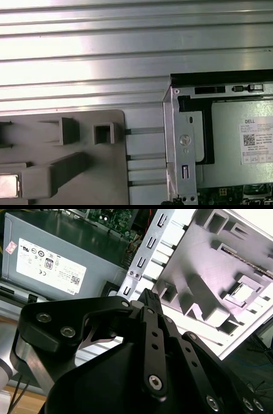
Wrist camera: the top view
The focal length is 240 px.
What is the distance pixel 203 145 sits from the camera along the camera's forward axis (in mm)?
199

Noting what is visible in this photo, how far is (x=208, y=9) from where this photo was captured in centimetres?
38.4

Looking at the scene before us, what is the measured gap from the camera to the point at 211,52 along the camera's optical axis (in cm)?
37.7

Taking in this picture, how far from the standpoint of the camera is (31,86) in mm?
393

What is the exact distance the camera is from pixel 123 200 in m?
0.360

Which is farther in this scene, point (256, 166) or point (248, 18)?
point (248, 18)

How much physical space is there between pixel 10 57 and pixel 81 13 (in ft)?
0.433

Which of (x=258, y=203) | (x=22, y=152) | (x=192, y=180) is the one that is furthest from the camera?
(x=22, y=152)

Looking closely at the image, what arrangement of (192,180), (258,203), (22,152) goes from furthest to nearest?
(22,152)
(258,203)
(192,180)

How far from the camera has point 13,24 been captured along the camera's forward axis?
0.404 meters

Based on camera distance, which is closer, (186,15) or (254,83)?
(254,83)

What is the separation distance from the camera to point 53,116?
1.248 feet

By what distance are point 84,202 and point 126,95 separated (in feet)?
0.570

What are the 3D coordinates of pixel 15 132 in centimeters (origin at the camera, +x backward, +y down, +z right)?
(-38.0, 4.6, -18.4)

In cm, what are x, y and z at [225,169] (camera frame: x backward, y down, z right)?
(-20.6, 6.0, 8.0)

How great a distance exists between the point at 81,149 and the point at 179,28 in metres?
0.243

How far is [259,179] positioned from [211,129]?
6.6 centimetres

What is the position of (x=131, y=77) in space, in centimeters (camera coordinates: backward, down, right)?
(-38.2, -3.8, -0.7)

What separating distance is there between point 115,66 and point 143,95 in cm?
6.4

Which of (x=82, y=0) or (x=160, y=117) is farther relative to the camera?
(x=82, y=0)

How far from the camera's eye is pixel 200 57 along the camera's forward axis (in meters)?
0.377

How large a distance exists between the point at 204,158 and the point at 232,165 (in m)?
0.031

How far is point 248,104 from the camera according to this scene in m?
0.209
